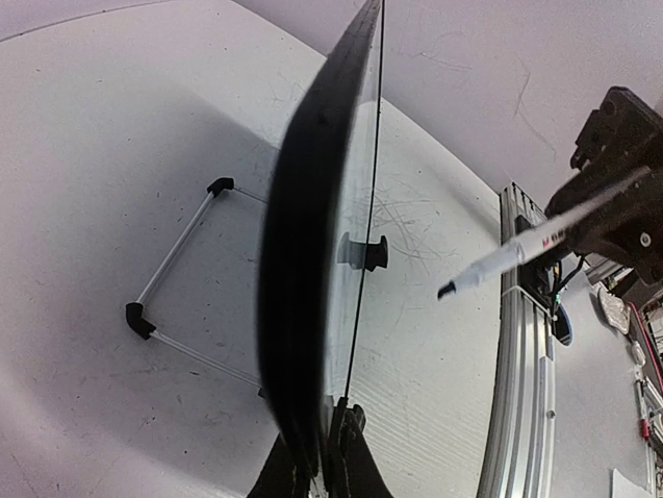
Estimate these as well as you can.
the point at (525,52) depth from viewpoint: 19.8 inches
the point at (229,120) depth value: 14.4 inches
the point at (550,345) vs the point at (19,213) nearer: the point at (19,213)
